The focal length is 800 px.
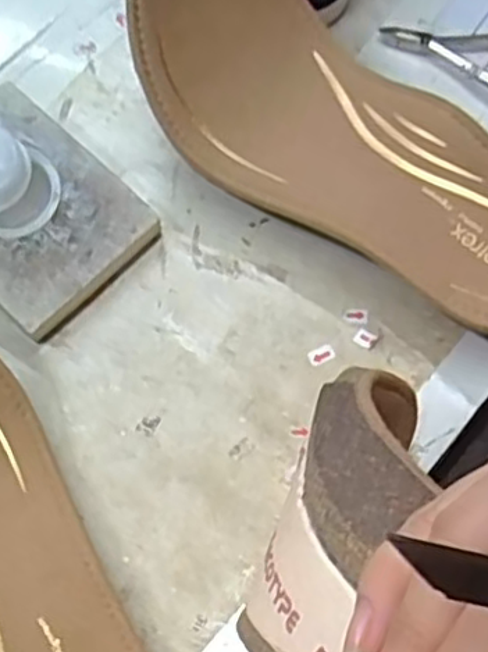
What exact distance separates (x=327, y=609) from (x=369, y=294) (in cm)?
18.8

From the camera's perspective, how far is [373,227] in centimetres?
33.8

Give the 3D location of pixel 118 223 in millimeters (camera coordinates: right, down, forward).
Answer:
(-56, -43, 369)

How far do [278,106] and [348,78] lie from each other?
0.109 feet

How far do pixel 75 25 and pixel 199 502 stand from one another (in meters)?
0.266

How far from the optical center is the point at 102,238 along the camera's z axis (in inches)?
14.37

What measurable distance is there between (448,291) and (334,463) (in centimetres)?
13.2

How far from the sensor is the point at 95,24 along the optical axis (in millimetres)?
442

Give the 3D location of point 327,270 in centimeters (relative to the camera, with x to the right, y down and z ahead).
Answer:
(3.8, -2.3, 36.9)

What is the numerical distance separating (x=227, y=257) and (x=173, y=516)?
0.124 meters

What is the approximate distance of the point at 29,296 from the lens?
1.156ft

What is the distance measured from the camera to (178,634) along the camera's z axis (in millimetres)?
293

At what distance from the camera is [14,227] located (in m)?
0.362

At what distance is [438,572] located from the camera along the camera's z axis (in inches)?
5.11

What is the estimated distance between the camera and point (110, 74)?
1.405 ft

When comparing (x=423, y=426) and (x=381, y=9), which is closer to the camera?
(x=423, y=426)

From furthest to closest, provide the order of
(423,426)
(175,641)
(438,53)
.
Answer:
1. (438,53)
2. (423,426)
3. (175,641)

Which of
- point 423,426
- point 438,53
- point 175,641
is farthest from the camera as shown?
point 438,53

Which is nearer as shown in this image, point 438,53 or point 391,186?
point 391,186

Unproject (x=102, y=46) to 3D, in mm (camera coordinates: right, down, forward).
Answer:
(-72, -138, 435)

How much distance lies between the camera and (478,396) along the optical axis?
0.337 m

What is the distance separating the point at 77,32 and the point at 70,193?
117 mm
